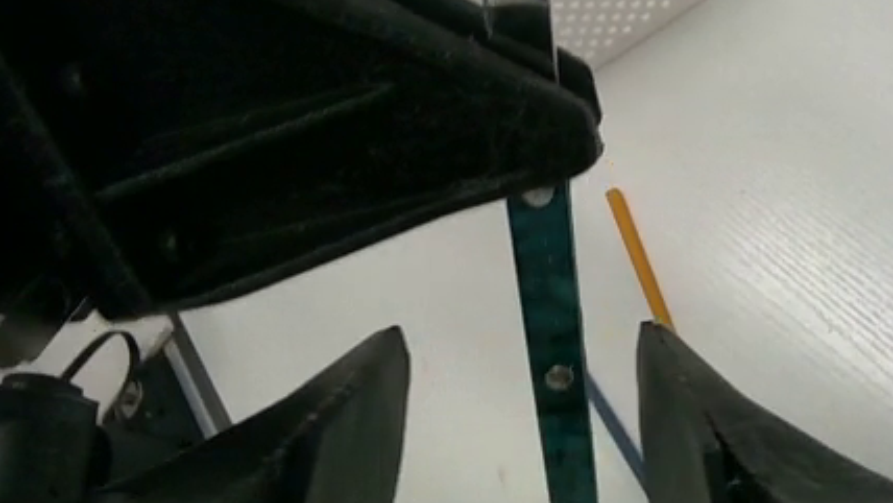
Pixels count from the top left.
Determine the axial distance between the fingertips and the orange stick located at (626, 230). [millimetres] Just the number.
Answer:
182
How much lateral travel brings the tool tip in line with the orange stick located at (626, 230)? [millimetres]
Answer:
43 to the right
